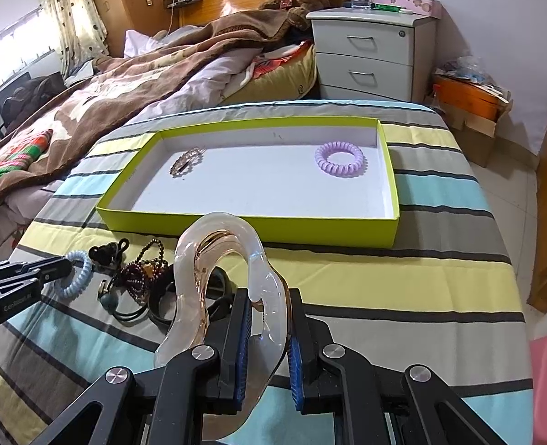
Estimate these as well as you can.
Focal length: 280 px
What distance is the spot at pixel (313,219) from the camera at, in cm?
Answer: 19.2 centimeters, roughly.
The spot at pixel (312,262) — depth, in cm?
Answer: Its depth is about 20.7 centimeters.
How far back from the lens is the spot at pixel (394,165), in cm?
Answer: The camera is 26.9 centimeters from the spot at pixel (394,165).
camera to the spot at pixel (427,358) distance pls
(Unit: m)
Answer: About 0.142 meters.
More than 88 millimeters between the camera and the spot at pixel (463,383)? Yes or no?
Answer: Yes.
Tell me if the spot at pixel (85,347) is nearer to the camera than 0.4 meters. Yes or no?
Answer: Yes.
